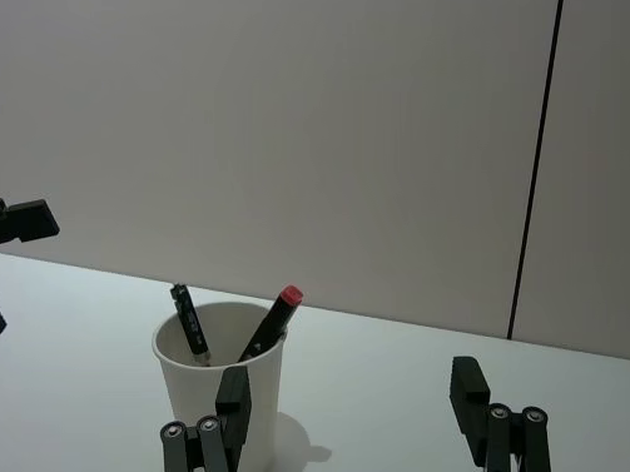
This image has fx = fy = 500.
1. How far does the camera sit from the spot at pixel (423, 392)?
About 17.5 in.
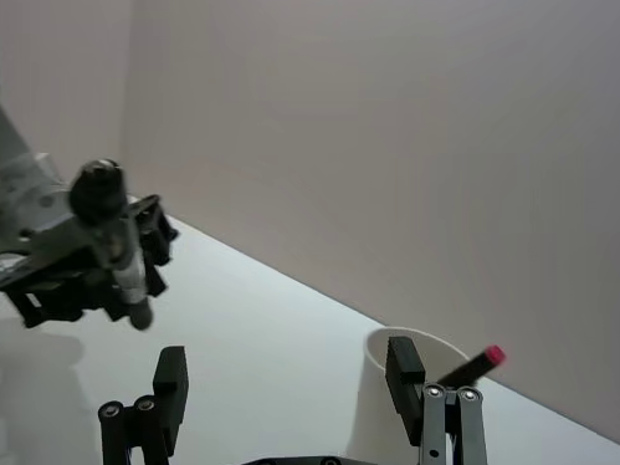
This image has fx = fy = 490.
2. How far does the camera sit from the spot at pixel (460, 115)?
About 22.4 in.
